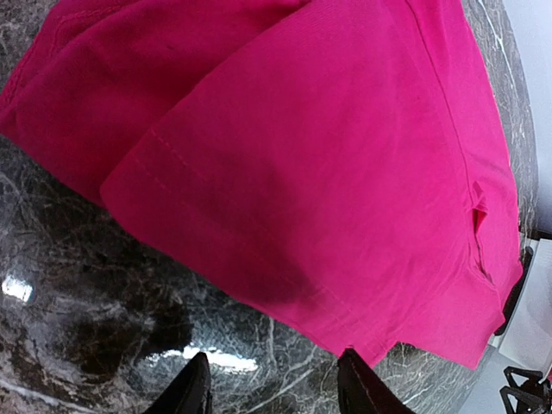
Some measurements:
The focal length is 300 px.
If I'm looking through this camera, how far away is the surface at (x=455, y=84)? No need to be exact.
0.15 metres

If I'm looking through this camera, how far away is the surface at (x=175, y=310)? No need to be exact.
0.09 metres

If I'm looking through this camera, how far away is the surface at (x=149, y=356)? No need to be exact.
0.09 metres

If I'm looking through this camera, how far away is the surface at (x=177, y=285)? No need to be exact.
0.09 metres

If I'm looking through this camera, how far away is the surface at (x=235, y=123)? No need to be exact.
0.08 metres

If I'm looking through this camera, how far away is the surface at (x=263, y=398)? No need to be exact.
0.13 metres

